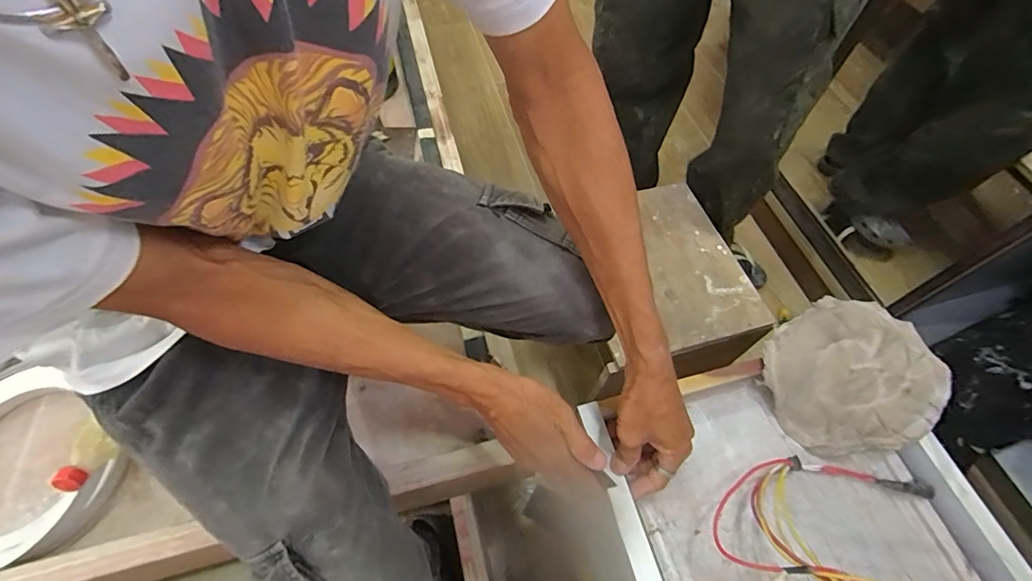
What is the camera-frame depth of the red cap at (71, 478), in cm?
51.7
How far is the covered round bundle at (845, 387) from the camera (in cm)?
49.8
